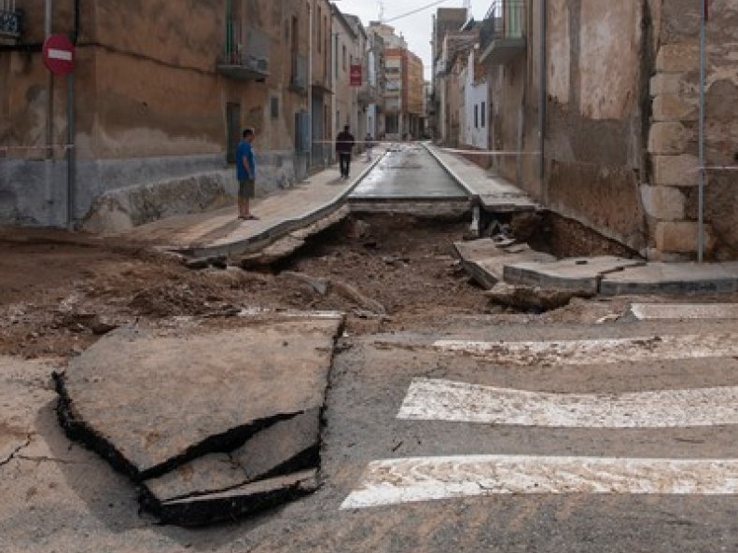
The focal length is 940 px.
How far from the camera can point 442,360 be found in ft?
20.6

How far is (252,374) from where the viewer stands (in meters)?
5.58

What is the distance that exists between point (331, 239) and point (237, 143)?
4.90 meters

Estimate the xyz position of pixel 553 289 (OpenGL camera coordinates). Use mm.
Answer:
(1823, -129, -9248)

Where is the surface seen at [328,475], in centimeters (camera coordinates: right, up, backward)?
(-19, -93, -442)

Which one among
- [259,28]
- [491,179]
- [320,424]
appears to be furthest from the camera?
[491,179]

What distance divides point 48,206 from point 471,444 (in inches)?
372

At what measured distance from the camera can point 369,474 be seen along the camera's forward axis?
438cm

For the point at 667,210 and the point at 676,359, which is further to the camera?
the point at 667,210

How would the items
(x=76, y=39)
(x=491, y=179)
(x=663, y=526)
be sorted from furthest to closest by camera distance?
(x=491, y=179), (x=76, y=39), (x=663, y=526)

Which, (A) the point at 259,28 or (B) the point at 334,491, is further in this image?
(A) the point at 259,28

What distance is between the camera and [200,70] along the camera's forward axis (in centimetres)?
1676

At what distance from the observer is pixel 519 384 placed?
587cm

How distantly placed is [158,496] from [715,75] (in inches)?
299

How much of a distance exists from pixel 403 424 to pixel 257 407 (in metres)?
0.78

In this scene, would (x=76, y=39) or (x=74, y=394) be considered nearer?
(x=74, y=394)

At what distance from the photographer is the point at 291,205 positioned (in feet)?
58.6

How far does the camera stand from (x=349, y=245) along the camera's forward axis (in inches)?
636

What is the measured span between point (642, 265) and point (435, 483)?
20.4 feet

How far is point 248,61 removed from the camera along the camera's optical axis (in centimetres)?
1839

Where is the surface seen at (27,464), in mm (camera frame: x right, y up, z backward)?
(-1683, -929, -4670)

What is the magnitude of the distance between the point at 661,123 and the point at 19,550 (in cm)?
767

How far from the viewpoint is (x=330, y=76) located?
119 ft
